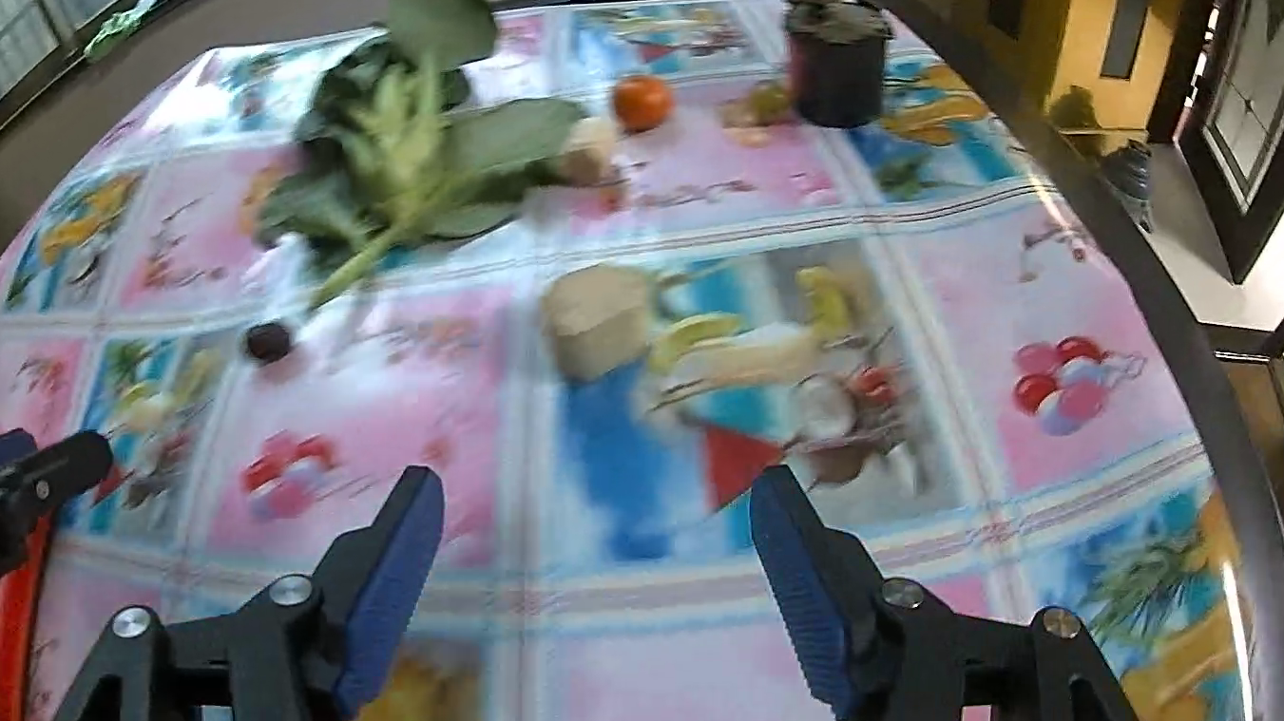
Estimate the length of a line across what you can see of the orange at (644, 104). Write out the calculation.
Real size ≈ 3.0 cm
Edges: (613, 104), (673, 104)
Size in the image = 673 - 613 = 60 px
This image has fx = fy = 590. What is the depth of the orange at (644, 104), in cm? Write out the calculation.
Depth = focal length × real size / size in the image = 590 × 3.0 / 60 = 29.5 cm
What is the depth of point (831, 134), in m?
0.266
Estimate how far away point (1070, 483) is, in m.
0.136
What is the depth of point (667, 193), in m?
0.256
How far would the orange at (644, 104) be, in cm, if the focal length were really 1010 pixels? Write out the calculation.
Depth = focal length × real size / size in the image = 1010 × 3.0 / 60 = 50.5 cm
